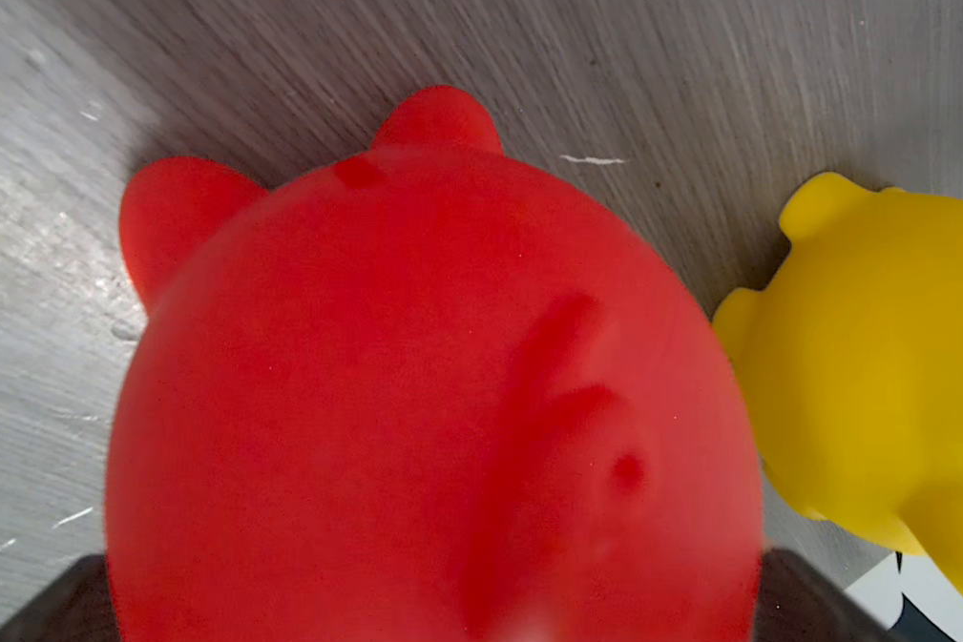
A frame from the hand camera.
you're the gripper. is the yellow piggy bank less than 10 inches from your fingertips?
Yes.

